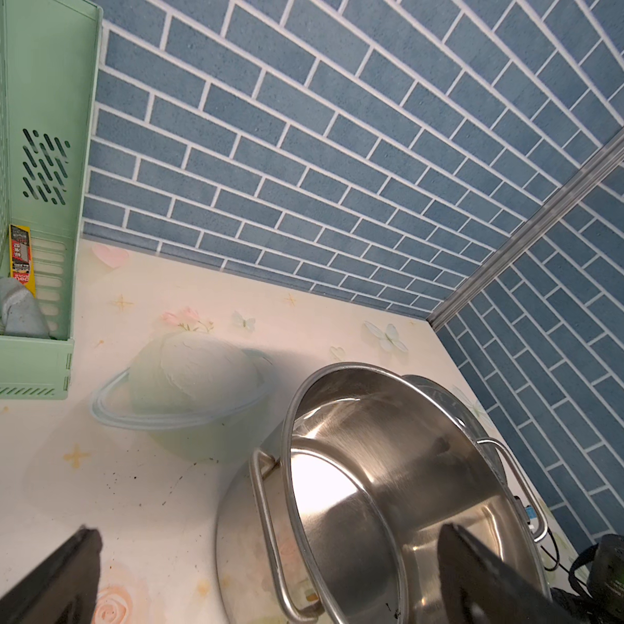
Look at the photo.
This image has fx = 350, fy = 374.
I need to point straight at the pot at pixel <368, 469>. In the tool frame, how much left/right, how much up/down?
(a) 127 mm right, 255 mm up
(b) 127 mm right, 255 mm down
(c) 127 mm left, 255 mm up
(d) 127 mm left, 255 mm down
b
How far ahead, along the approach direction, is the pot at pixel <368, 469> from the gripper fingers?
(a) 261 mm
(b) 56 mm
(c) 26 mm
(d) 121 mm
a
